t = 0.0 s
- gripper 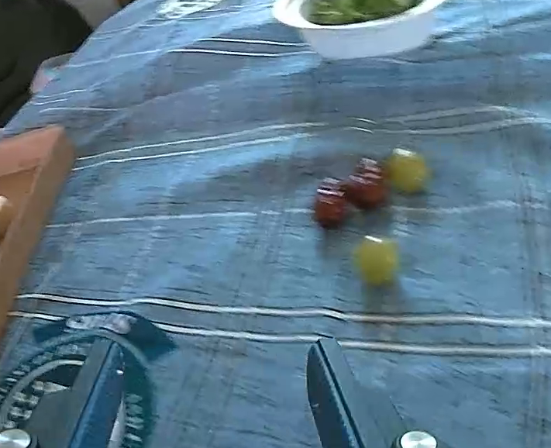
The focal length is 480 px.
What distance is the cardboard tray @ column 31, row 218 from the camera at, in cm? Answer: 32.6
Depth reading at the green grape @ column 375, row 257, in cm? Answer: 22.1
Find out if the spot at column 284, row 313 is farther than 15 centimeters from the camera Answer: yes
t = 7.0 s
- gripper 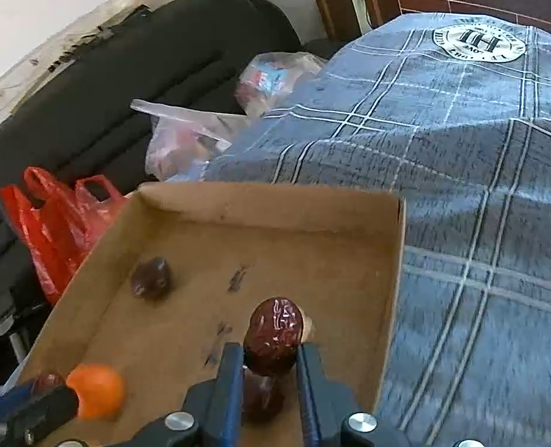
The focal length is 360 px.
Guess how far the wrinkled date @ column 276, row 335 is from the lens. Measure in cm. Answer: 12.0
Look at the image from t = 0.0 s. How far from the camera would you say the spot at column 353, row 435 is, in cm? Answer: 8.2
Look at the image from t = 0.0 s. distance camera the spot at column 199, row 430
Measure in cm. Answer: 19.8
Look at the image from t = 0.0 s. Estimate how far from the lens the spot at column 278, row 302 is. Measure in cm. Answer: 23.7
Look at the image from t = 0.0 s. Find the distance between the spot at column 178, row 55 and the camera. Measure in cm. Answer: 44.9
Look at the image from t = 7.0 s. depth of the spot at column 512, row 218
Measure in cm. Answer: 19.0
